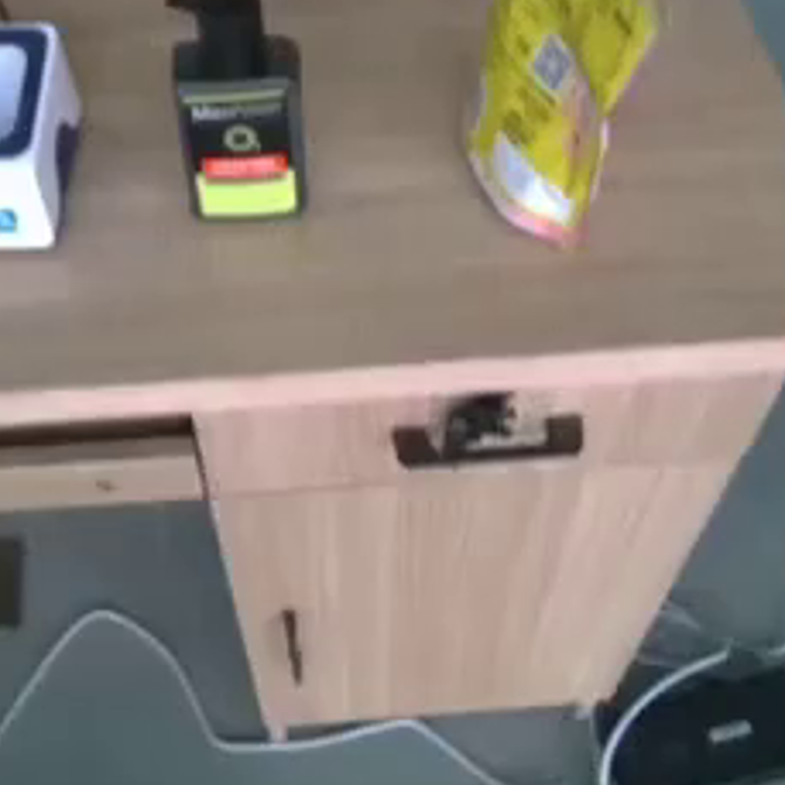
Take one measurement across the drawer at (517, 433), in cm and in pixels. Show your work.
Real size ≈ 30.4 cm
Opposite edges: (205, 453), (763, 418)
Size in the image = √((763 − 205)² + (453 − 418)²) = 559 px
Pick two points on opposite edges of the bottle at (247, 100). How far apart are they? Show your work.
Real size ≈ 5.6 cm
Opposite edges: (177, 104), (297, 98)
Size in the image = √((297 − 177)² + (104 − 98)²) = 120 px
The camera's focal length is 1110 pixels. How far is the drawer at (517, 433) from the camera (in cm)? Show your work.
Depth = focal length × real size / size in the image = 1110 × 30.4 / 559 = 60.4 cm
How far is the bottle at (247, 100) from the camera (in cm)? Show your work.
Depth = focal length × real size / size in the image = 1110 × 5.6 / 120 = 51.8 cm
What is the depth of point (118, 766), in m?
1.076
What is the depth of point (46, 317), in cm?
57.8
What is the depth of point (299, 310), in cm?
57.2
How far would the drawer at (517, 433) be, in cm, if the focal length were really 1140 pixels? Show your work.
Depth = focal length × real size / size in the image = 1140 × 30.4 / 559 = 62.0 cm
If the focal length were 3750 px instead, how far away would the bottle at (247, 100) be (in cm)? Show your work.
Depth = focal length × real size / size in the image = 3750 × 5.6 / 120 = 175.0 cm
